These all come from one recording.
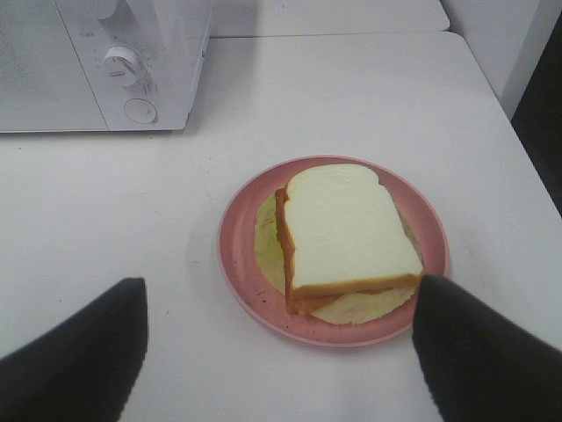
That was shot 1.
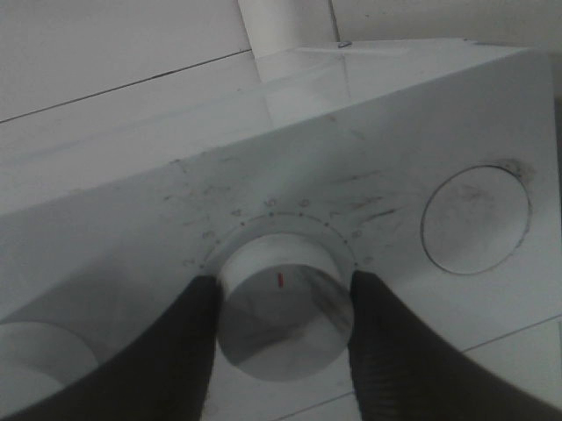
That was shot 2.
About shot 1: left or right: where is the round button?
left

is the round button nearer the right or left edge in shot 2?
right

